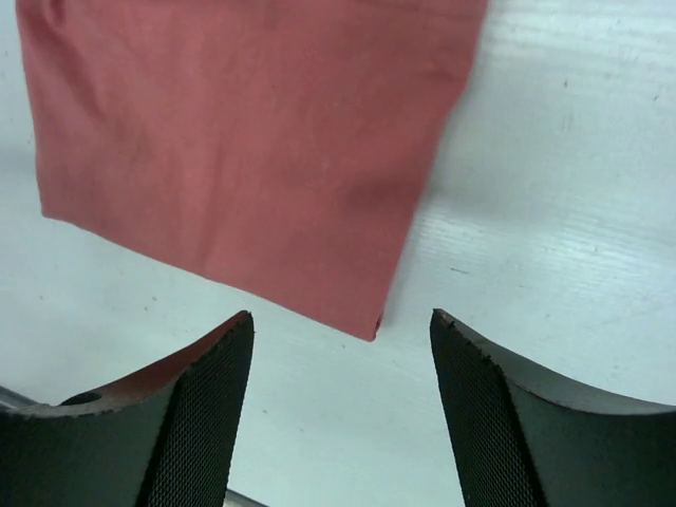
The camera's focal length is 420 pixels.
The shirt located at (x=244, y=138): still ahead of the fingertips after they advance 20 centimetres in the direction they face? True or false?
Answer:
false
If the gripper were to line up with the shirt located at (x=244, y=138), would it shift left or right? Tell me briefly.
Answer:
With the gripper as reference, the shirt located at (x=244, y=138) sits to the left.
